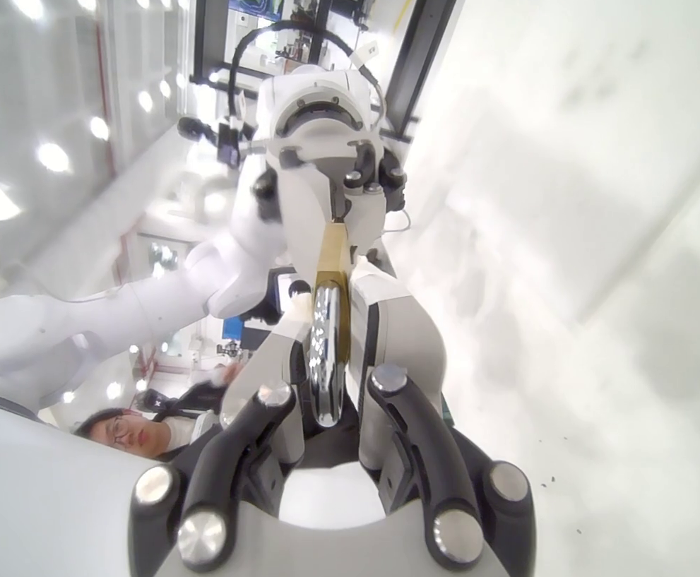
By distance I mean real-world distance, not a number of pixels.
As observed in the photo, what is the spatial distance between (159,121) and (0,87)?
2.509 m

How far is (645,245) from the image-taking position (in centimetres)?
17.2

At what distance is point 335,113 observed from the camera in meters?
0.246

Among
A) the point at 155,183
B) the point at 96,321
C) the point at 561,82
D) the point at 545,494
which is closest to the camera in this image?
the point at 545,494

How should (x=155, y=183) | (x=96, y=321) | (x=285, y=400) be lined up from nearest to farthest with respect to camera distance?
(x=285, y=400) → (x=96, y=321) → (x=155, y=183)

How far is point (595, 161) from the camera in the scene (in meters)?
0.208

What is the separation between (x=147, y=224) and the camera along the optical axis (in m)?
5.096

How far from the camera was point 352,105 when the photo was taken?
9.90 inches

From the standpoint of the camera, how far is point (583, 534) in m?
0.170

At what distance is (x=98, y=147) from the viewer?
4433 millimetres

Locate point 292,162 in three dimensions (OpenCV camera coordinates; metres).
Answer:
(-0.031, -0.066, 0.180)

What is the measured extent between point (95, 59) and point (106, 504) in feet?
18.639

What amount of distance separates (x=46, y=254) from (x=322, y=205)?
5.301 meters

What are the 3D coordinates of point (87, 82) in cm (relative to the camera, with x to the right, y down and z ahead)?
(-323.5, -255.1, 401.1)

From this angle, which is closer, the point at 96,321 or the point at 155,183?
the point at 96,321

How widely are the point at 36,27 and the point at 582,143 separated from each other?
5.220 meters

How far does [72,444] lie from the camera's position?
0.934 feet

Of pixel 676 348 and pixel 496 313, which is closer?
pixel 676 348

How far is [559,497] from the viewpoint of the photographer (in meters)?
0.190

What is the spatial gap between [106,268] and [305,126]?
5085 mm

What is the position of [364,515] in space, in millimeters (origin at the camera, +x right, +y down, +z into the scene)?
(13, 210, 300)

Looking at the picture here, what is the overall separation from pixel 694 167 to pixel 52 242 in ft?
18.107

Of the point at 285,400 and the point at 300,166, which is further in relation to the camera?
the point at 300,166
